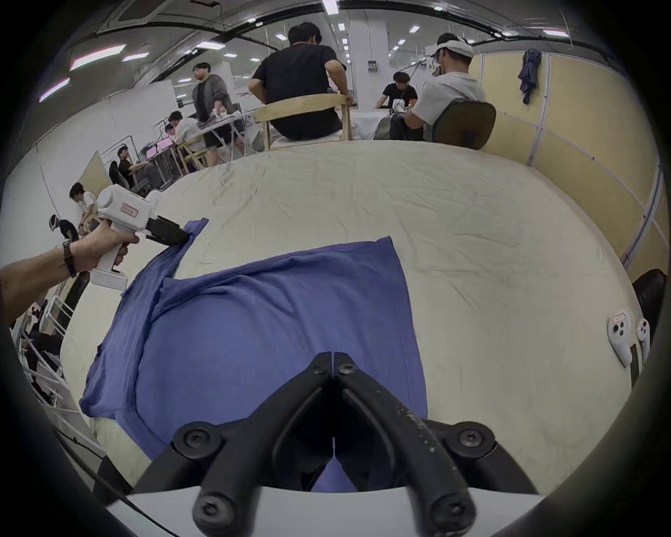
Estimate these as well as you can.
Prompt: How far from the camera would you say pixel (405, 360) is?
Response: 177 millimetres or so.

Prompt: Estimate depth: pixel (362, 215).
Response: Close to 341 millimetres.

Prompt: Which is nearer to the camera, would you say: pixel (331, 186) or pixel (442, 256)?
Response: Pixel (442, 256), it seems.

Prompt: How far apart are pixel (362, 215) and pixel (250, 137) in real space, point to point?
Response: It's about 1833 millimetres.

